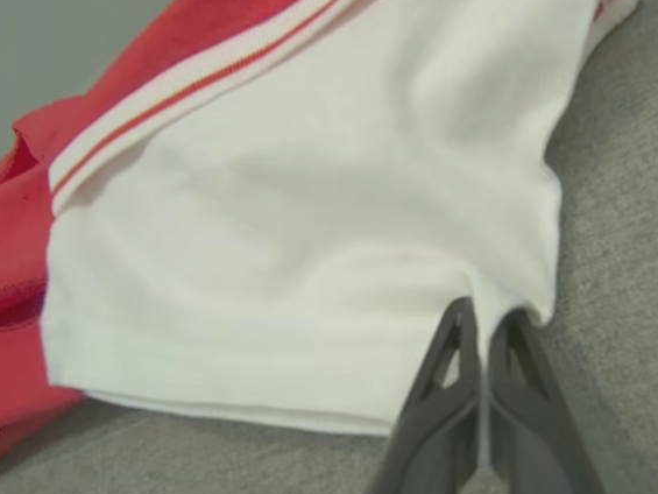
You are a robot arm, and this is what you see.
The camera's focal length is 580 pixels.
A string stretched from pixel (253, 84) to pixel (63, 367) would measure 3 inches.
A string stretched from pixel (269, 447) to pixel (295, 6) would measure 4 inches.
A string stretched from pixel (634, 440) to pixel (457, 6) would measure 3 inches.
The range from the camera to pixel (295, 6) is 5 inches.
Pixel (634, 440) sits 3 inches from the camera.
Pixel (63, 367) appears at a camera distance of 6 inches.
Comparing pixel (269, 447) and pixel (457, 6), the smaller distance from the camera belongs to pixel (457, 6).
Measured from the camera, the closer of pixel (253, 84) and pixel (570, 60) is pixel (570, 60).
